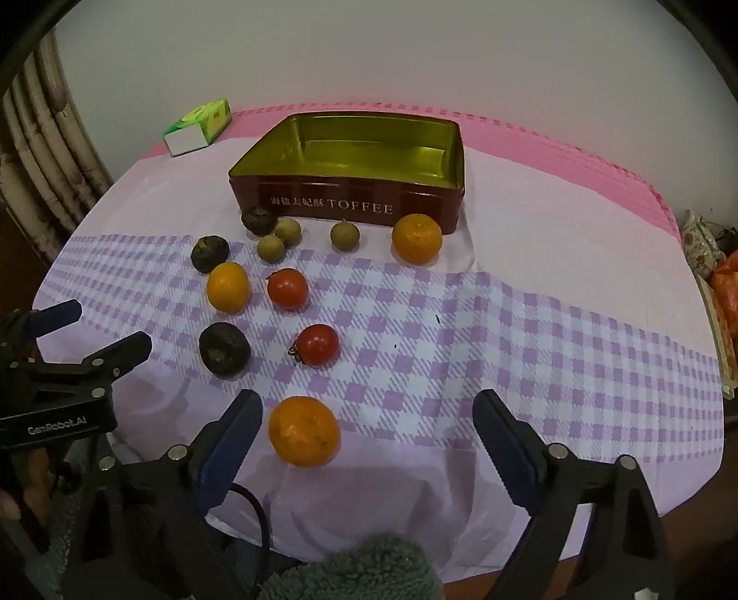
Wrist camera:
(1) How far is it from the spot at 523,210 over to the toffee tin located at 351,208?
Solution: 193 millimeters
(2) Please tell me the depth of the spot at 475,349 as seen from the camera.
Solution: 180 millimeters
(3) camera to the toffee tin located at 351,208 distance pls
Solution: 248 millimeters
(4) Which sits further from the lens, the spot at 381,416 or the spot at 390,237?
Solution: the spot at 390,237
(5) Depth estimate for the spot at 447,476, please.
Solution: 149 millimeters
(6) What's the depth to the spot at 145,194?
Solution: 340 millimeters
